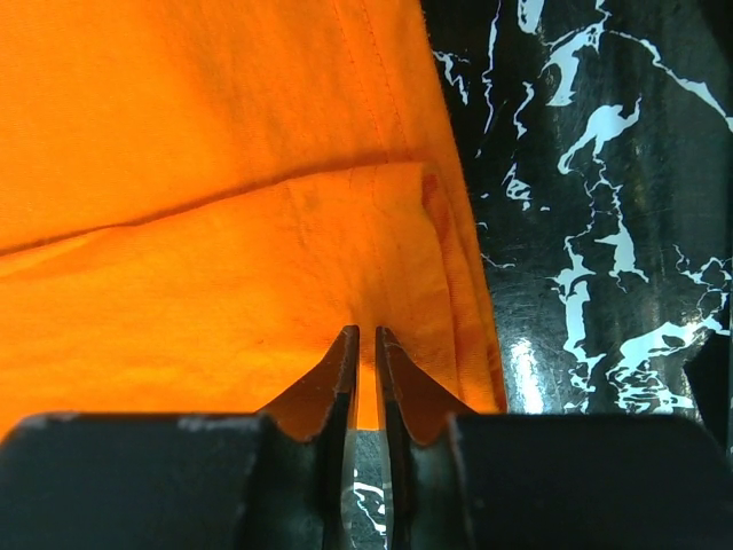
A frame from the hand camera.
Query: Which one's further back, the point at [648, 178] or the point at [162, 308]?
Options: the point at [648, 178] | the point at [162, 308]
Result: the point at [162, 308]
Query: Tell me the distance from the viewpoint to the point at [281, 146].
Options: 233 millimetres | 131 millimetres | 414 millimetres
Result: 131 millimetres
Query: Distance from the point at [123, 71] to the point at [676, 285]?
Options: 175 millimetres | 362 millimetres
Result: 175 millimetres
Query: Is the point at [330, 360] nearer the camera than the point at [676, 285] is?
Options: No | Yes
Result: Yes
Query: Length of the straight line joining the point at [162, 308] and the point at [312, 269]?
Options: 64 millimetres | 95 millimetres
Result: 64 millimetres
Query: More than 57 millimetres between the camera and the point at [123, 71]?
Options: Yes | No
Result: Yes
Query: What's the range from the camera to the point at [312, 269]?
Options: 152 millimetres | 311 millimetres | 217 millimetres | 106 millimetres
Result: 152 millimetres
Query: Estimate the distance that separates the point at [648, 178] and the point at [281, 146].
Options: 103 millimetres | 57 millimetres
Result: 103 millimetres
